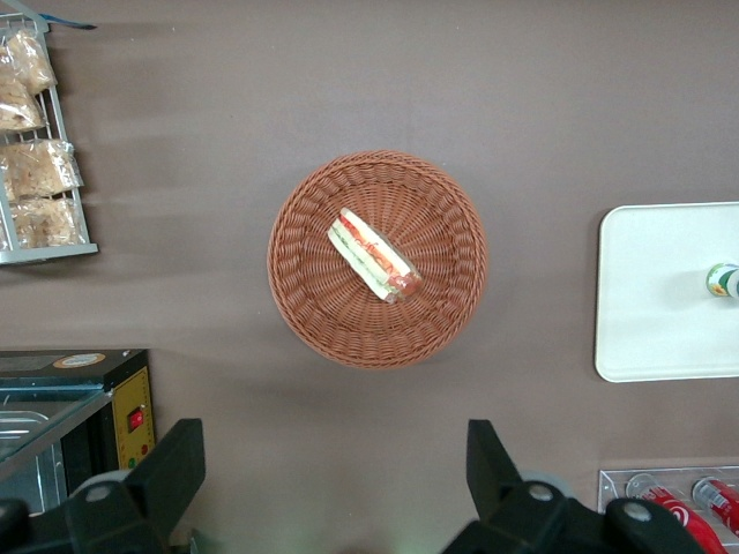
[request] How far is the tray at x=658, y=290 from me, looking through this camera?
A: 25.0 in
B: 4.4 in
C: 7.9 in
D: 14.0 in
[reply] A
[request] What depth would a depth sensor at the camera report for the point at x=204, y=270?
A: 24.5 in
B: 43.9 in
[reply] A
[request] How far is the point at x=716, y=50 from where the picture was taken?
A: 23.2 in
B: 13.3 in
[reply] A
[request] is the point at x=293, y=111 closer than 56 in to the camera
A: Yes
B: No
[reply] A
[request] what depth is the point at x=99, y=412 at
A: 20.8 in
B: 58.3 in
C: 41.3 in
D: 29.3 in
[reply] A
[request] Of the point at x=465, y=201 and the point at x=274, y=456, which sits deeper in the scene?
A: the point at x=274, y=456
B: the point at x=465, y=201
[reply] A
